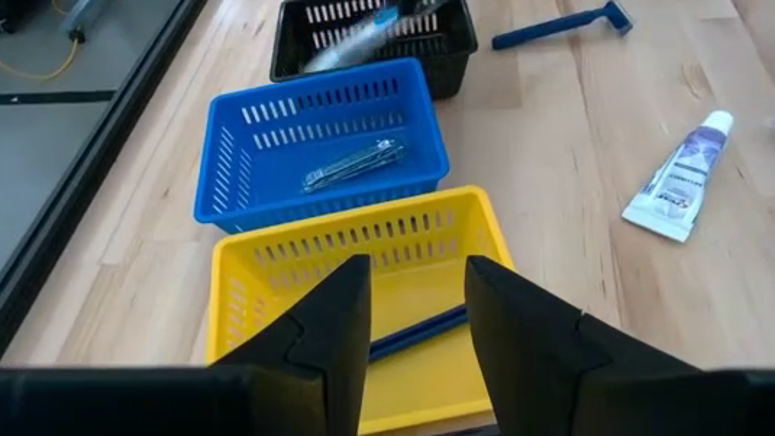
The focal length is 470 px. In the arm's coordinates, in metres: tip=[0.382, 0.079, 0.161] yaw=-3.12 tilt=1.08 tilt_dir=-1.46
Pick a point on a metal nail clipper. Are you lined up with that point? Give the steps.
Metal nail clipper: pixel (351, 162)
Going straight down, the gripper lands at: (447, 421)
Gap right in the image ≈ -0.053 m
Gap up in the image ≈ 0.187 m
Image right, in the arm's axes = (cos(yaw), sin(yaw)) = (cos(-3.12), sin(-3.12)) = (-1.000, -0.022)
Image up, in the arm's axes = (-sin(yaw), cos(yaw)) = (0.022, -1.000)
Move = gap right * image right + gap up * image up = -0.053 * (-1.000, -0.022) + 0.187 * (0.022, -1.000) = (0.057, -0.186) m
Goal = tip + move = (0.382, 0.079) + (0.057, -0.186) = (0.439, -0.107) m
Length of the move = sqrt(0.057^2 + (-0.186)^2) = 0.195 m
Lined up (within 0.02 m)? 0.195 >= 0.02, so no
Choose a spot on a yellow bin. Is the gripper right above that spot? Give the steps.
Yellow bin: pixel (415, 293)
Going straight down, the gripper lands at: (447, 421)
Gap right in the image ≈ -0.014 m
Gap up in the image ≈ 0.087 m
Image right, in the arm's axes = (cos(yaw), sin(yaw)) = (cos(-3.12), sin(-3.12)) = (-1.000, -0.022)
Image up, in the arm's axes = (-sin(yaw), cos(yaw)) = (0.022, -1.000)
Move = gap right * image right + gap up * image up = -0.014 * (-1.000, -0.022) + 0.087 * (0.022, -1.000) = (0.016, -0.087) m
Goal = tip + move = (0.382, 0.079) + (0.016, -0.087) = (0.398, -0.008) m
Length of the move = sqrt(0.016^2 + (-0.087)^2) = 0.088 m
Lined up (within 0.02 m)? 0.088 >= 0.02, so no
